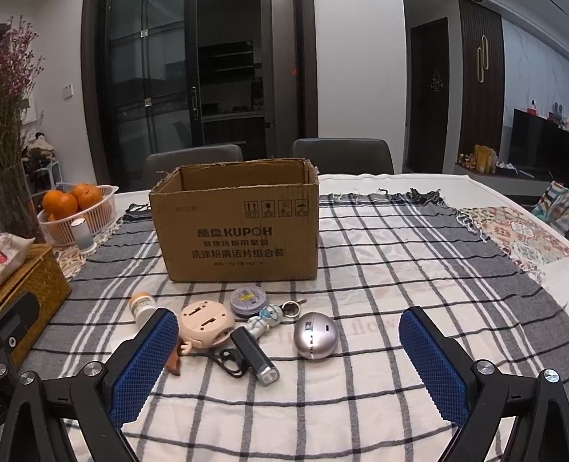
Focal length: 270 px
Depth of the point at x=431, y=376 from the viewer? 7 centimeters
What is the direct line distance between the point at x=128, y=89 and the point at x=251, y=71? 216 centimeters
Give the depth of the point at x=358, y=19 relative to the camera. 125 centimeters
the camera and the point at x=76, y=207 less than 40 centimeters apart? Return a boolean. False
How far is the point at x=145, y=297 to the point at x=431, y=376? 34 centimeters
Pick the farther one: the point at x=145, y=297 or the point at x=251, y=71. The point at x=251, y=71
